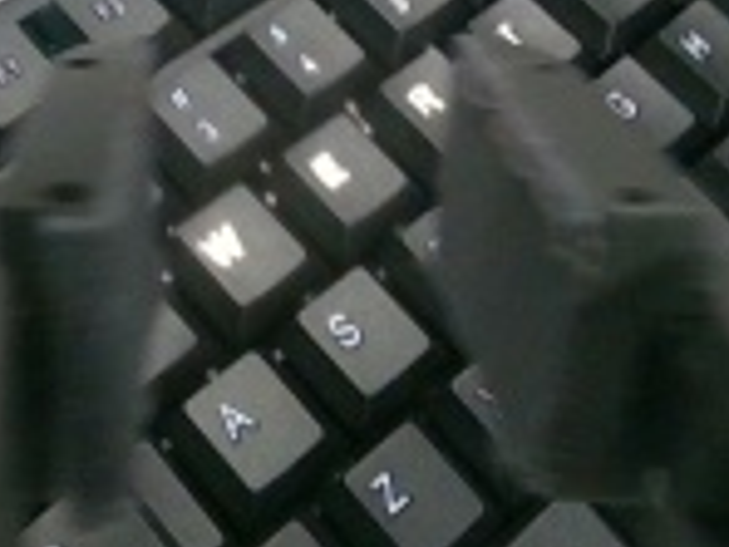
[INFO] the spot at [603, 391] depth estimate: 8.6cm
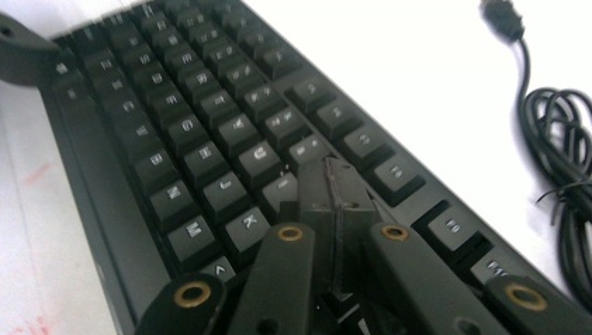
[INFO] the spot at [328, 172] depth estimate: 9.3cm
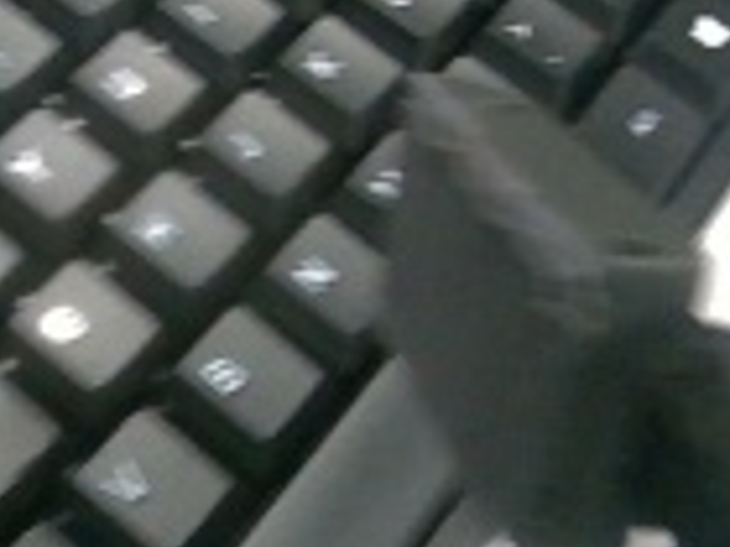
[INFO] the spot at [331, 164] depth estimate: 16.1cm
